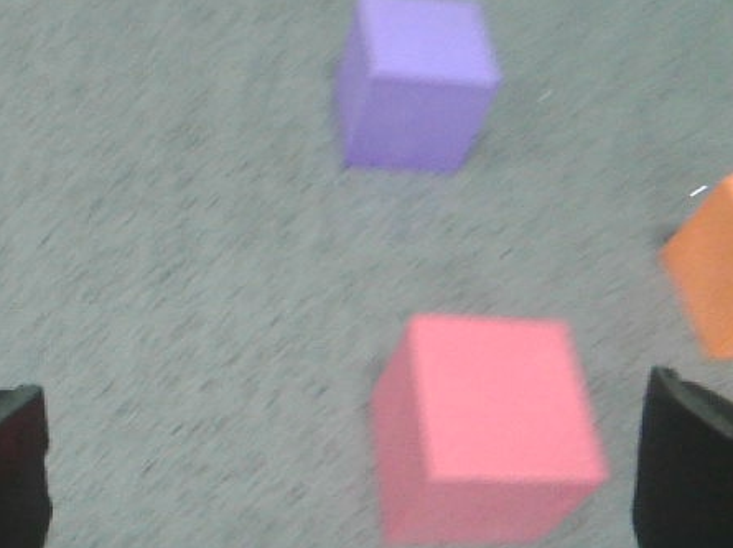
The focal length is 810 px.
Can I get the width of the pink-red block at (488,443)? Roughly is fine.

8 centimetres

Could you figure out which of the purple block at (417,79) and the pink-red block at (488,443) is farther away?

the purple block

